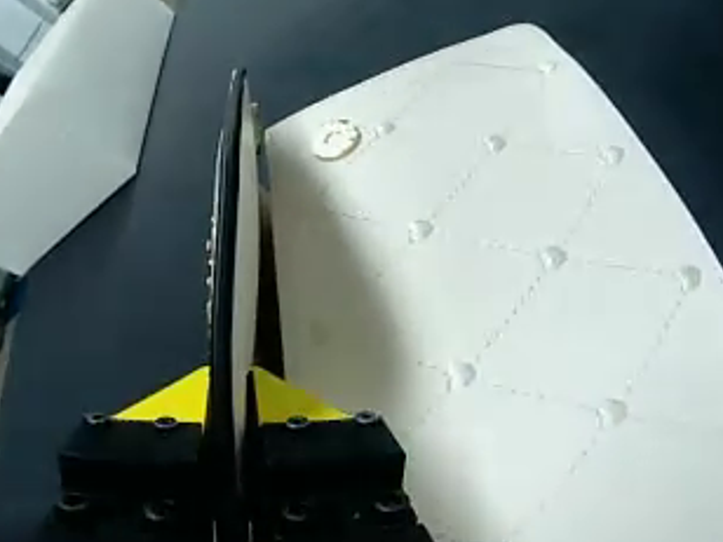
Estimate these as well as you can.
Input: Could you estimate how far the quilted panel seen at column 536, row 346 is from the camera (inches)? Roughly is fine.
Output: 5 in
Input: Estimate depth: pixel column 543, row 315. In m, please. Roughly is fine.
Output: 0.12 m
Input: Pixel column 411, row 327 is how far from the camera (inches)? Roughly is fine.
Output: 5 in
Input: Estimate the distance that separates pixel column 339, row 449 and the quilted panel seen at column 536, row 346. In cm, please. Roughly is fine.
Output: 6 cm
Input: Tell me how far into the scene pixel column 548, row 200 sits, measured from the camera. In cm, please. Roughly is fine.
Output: 15 cm
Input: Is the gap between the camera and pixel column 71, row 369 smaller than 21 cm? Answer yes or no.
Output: No
